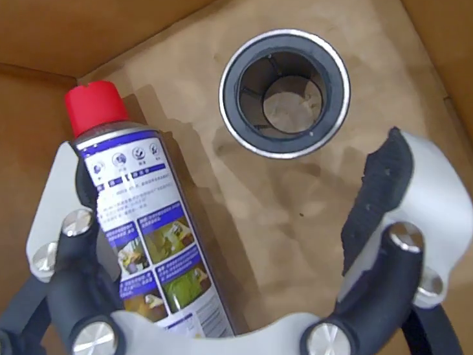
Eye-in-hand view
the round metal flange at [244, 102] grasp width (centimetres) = 5.2
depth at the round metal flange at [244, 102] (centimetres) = 13.8
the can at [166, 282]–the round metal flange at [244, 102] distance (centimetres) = 9.6
